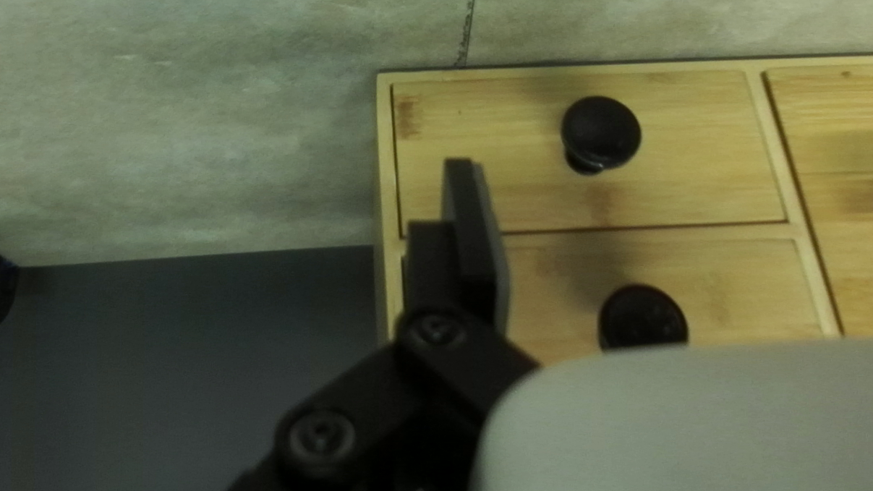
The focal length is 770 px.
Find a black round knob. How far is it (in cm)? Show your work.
Pixel: (598, 118)
Edges: (563, 143), (637, 121)
Span in pixels = sqrt((637 - 563)^2 + (143 - 121)^2) = 77 px
Physical span ≈ 3.0 cm
Distance from the camera = focal length * physical span / span in pixels = 770 * 3.0 / 77 = 30.0 cm
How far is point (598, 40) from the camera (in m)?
0.33
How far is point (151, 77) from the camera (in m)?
0.34
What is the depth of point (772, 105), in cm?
33.1
